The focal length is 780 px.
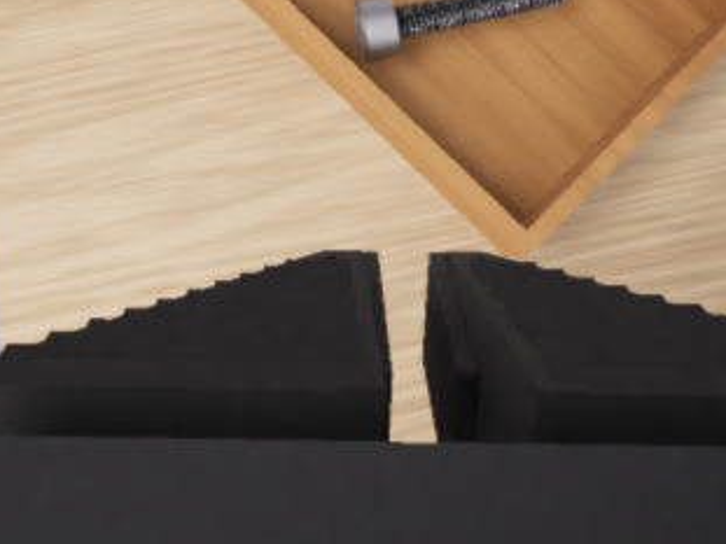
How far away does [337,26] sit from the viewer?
0.23 meters

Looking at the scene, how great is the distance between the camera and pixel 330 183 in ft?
0.76

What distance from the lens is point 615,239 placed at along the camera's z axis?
23.6 centimetres

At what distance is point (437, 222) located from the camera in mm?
233

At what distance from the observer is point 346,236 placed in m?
0.23

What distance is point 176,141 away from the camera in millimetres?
228

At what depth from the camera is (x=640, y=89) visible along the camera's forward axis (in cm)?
23.2

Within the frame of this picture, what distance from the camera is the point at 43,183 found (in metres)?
0.23
